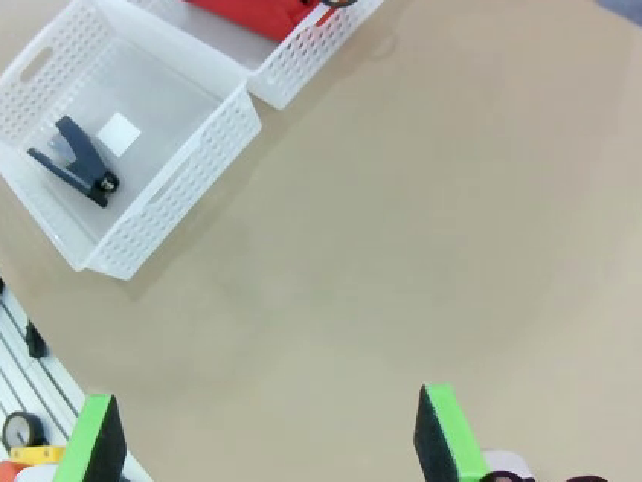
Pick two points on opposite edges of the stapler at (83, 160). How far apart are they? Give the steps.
True size ≈ 4.7 cm
Edge pixels: (64, 181), (96, 148)
Apparent size = √((96 − 64)² + (181 − 148)²) = 46 px
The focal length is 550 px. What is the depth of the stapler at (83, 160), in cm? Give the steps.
Distance from the camera = focal length × true size / apparent size = 550 × 4.7 / 46 = 56.2 cm
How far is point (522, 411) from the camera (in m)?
0.35
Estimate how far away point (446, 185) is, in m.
0.43
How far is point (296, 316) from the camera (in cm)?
43.5
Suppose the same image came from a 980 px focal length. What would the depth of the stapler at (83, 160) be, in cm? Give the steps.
Distance from the camera = focal length × true size / apparent size = 980 × 4.7 / 46 = 100.1 cm
